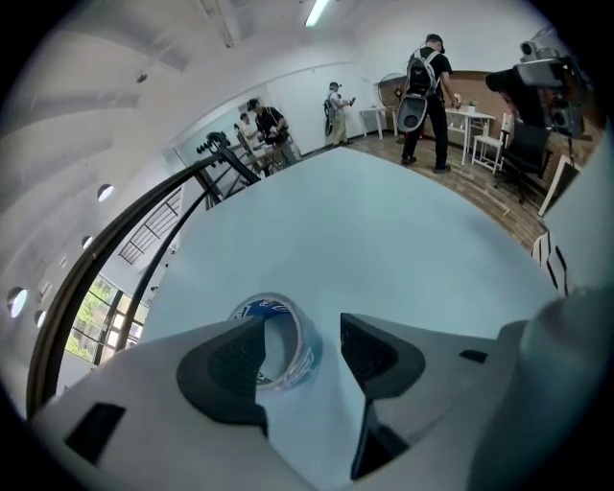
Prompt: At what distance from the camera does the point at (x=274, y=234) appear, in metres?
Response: 0.311m from the camera.

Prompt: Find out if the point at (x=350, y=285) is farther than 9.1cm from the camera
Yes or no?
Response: Yes

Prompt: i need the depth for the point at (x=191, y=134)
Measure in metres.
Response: Estimated at 3.528m.

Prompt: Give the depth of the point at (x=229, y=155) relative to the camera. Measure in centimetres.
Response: Its depth is about 89.1cm.

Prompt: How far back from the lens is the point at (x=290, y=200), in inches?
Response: I'd say 15.3in.

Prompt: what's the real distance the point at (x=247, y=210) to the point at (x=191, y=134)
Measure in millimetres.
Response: They're about 6161mm apart.

